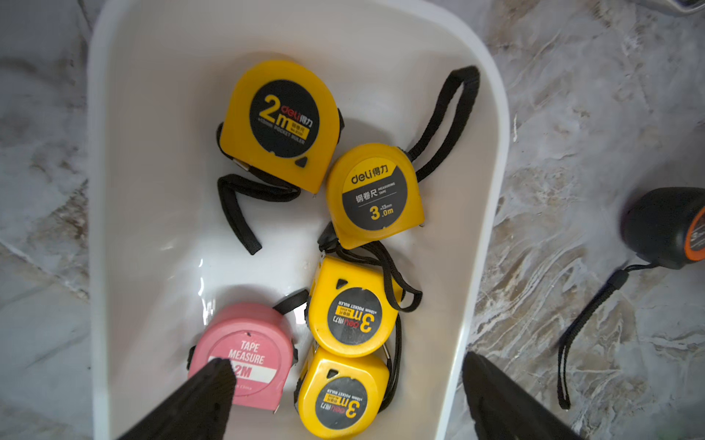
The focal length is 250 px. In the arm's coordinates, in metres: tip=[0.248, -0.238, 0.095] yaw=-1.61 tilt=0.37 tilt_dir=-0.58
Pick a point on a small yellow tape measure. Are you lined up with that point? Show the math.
Small yellow tape measure: at (373, 196)
Where the gripper would land: (330, 302)
Offset right in the picture ~ 0.026 m
Offset up in the picture ~ 0.060 m
Picture right, in the arm's axes = (cos(yaw), sin(yaw)) = (cos(-1.61), sin(-1.61)) = (-0.039, -0.999)
Picture up, in the arm's axes = (-sin(yaw), cos(yaw)) = (0.999, -0.039)
Move = offset right * picture right + offset up * picture up = 0.026 * (-0.039, -0.999) + 0.060 * (0.999, -0.039) = (0.059, -0.028) m
Goal = tip + move = (0.248, -0.238) + (0.059, -0.028) = (0.307, -0.266) m
Distance to move = sqrt(0.059**2 + (-0.028)**2) = 0.065 m
Lined up (within 0.02 m)? 0.065 >= 0.02, so no
